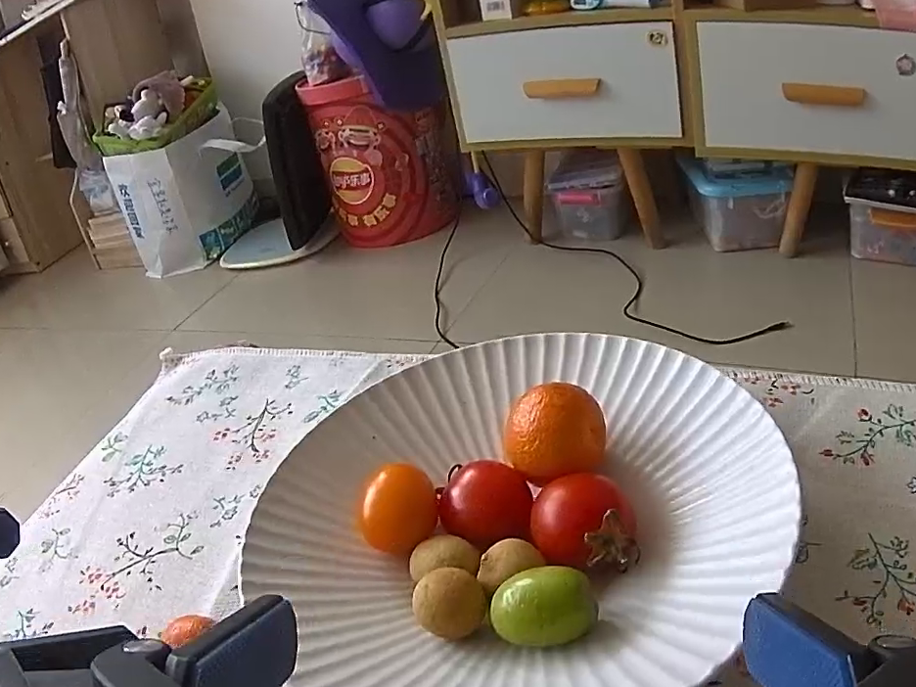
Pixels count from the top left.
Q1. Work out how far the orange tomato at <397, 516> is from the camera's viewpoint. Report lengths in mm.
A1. 268

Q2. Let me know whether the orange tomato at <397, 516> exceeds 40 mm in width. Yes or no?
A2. no

